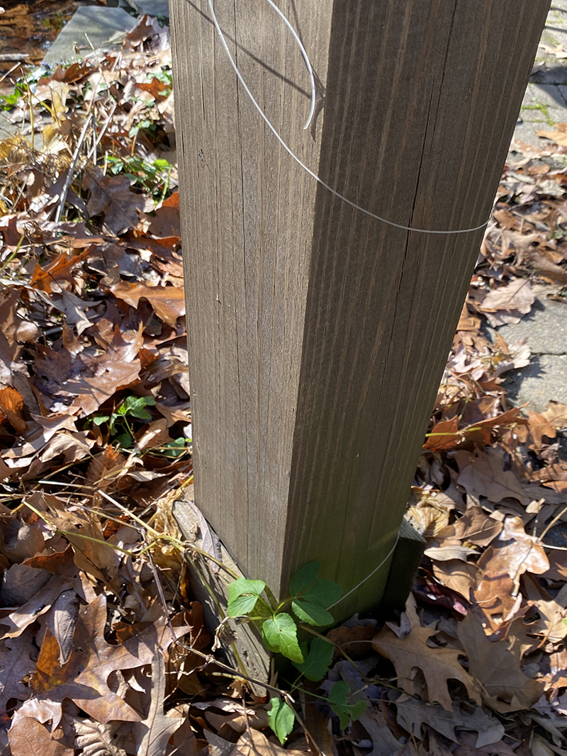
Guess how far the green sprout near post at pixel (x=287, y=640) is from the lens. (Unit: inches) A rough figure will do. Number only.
22
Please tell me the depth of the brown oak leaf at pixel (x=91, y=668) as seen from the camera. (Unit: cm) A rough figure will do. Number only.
63
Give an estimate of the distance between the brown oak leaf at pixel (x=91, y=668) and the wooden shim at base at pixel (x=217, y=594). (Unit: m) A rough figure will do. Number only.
0.10
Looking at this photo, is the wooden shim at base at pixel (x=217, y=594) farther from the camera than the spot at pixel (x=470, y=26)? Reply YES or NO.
YES.
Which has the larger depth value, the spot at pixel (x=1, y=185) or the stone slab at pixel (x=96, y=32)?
stone slab at pixel (x=96, y=32)
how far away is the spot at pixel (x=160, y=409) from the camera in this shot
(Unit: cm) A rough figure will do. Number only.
80
